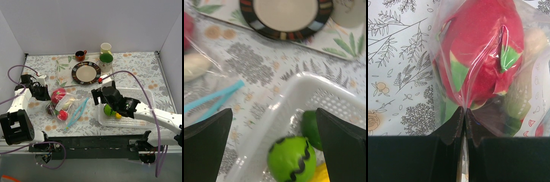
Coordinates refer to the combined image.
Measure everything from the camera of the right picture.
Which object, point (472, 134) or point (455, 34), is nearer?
point (472, 134)

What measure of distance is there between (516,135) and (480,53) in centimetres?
10.7

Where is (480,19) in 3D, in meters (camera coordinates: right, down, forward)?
(0.019, -0.062, 0.130)

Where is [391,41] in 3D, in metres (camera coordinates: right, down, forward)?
(-0.082, -0.061, 0.184)

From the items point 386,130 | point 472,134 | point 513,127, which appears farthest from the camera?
point 386,130

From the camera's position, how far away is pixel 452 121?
4.02 inches

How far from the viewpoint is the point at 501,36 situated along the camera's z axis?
12.5cm

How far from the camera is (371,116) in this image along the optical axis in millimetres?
201

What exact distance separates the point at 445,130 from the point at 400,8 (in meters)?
0.16

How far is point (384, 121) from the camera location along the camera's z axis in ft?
0.68

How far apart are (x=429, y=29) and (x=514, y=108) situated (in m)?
0.14

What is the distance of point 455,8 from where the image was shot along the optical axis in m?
0.17

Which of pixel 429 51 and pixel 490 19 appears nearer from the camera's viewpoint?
pixel 490 19

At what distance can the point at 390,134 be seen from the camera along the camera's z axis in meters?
0.21

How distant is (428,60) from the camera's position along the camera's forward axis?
0.662ft

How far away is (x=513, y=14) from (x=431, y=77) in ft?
0.42

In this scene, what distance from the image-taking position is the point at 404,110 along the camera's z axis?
8.31 inches

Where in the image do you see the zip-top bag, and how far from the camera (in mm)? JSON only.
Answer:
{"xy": [537, 95], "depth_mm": 157}
